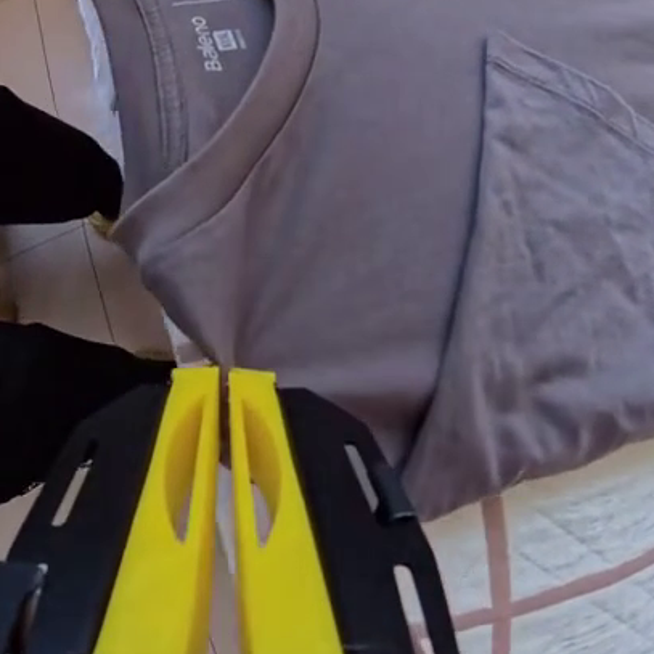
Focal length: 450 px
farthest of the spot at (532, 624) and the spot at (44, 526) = The spot at (532, 624).
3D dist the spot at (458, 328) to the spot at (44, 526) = 18 cm.
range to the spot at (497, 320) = 20 cm.
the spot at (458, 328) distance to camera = 20 cm.
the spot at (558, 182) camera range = 22 cm.
